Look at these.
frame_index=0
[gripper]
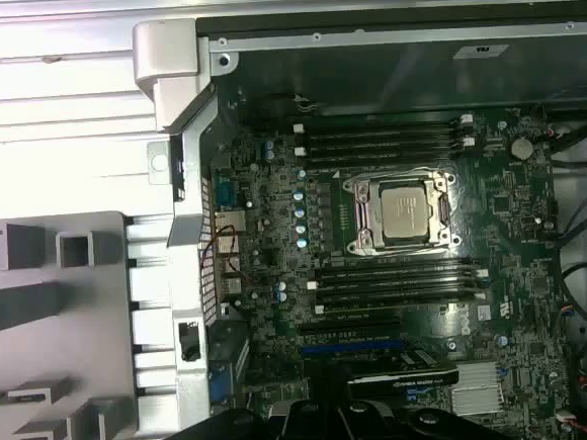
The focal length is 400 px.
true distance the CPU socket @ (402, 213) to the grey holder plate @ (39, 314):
323 millimeters
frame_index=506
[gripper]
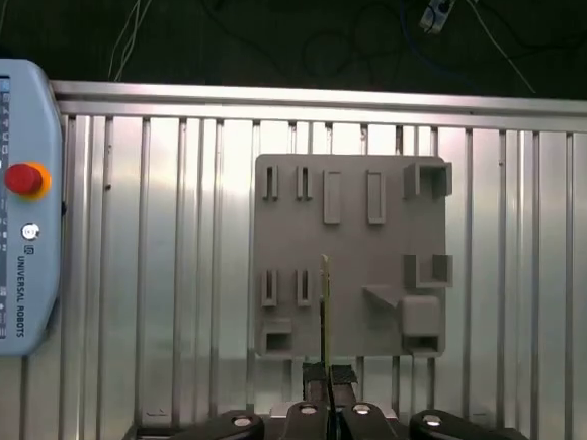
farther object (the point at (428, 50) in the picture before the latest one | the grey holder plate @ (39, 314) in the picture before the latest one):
The grey holder plate @ (39, 314) in the picture before the latest one
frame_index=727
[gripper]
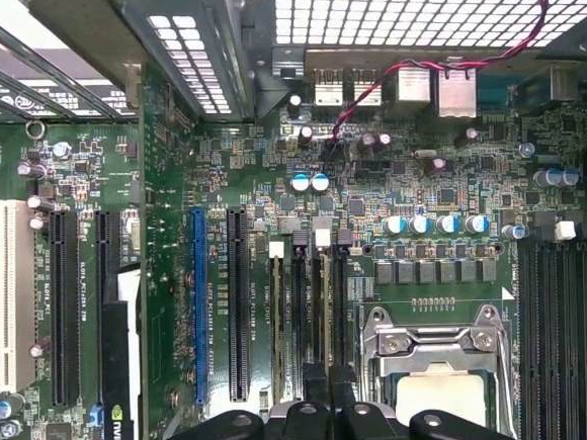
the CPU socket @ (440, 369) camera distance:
190 millimeters
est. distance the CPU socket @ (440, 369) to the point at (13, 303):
198 millimeters
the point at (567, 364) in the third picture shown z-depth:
193 millimeters
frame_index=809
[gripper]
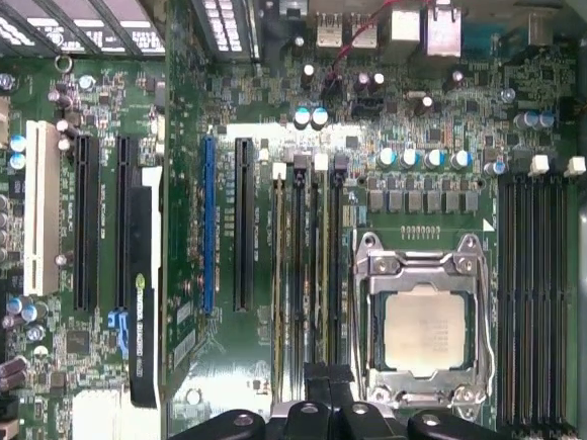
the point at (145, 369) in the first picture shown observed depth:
368 millimeters
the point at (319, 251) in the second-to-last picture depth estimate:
188 millimeters
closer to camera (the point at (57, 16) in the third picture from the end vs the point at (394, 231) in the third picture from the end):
The point at (394, 231) in the third picture from the end
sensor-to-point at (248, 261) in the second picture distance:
434 millimeters
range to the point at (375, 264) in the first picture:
354 millimeters
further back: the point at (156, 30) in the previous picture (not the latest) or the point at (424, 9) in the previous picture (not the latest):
The point at (424, 9) in the previous picture (not the latest)
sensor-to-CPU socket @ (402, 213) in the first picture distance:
351 millimeters
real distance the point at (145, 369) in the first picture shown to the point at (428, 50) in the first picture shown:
348 millimeters
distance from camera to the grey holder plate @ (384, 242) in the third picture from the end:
433 millimeters
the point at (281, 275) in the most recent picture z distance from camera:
213 millimeters
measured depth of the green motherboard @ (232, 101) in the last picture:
217 millimeters
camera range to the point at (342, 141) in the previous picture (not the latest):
181 millimeters
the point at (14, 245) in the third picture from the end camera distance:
396 millimeters
